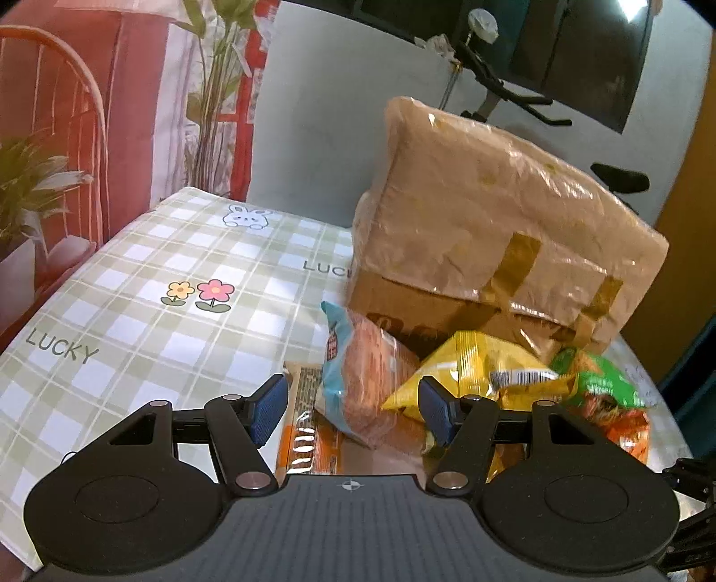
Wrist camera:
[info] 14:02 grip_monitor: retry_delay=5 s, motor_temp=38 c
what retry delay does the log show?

5 s

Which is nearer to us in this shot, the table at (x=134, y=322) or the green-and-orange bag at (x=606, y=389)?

green-and-orange bag

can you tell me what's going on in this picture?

a black two-fingered gripper is over a checked tabletop with several snack packets and a big taped-up box on it.

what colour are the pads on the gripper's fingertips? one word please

blue

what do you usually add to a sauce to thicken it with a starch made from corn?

cornstarch mixed with cold water

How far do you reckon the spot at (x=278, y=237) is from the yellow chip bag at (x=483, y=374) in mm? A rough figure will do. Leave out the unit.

351

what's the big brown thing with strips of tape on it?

it's a large cardboard box.

